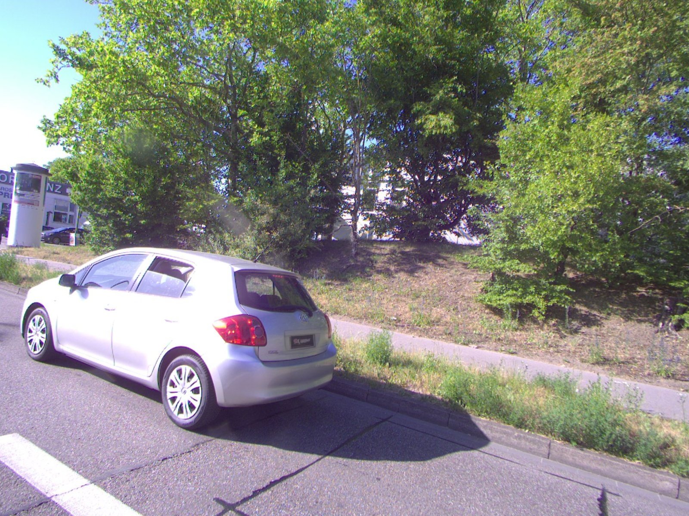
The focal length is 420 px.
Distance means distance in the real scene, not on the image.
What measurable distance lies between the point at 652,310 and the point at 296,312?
366 inches

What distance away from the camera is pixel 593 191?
8.43 metres

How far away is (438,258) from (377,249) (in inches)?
91.5

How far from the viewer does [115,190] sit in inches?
639

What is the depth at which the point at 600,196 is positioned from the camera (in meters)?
8.77

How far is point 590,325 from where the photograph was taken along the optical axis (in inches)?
374

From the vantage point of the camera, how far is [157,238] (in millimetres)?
18822

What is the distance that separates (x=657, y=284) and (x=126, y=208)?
699 inches

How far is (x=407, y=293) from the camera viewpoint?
1173 centimetres

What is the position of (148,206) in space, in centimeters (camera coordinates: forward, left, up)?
(1617, 761, 193)

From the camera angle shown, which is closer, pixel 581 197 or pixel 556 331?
pixel 556 331

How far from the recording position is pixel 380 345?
6213 millimetres

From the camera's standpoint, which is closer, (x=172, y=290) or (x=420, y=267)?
(x=172, y=290)

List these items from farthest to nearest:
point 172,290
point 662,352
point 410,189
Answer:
point 410,189, point 662,352, point 172,290

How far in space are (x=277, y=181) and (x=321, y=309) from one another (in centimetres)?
1137

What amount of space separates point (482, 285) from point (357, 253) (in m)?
4.44

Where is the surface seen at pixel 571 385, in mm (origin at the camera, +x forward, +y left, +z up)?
(5749, -3007, -1633)

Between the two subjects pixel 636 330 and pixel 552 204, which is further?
pixel 552 204

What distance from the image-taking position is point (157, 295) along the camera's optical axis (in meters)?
4.38

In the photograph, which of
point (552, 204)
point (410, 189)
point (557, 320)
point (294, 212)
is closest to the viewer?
point (557, 320)

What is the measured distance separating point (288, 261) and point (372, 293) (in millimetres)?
3399

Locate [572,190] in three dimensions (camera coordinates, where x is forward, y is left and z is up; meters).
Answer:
(8.62, -4.46, 1.28)

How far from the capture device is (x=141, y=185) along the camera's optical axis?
1612 cm
